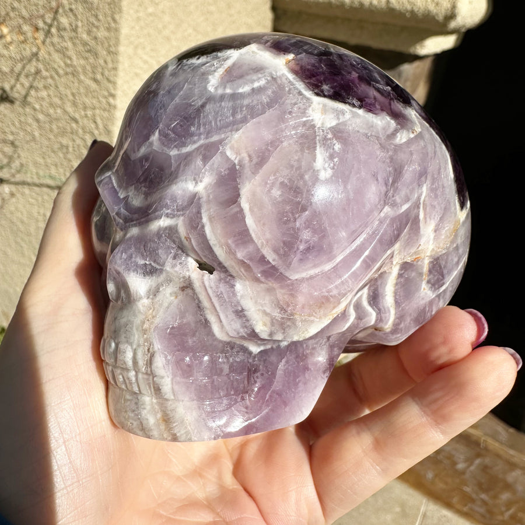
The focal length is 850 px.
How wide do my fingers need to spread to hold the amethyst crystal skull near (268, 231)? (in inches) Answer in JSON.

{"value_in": 3.5}

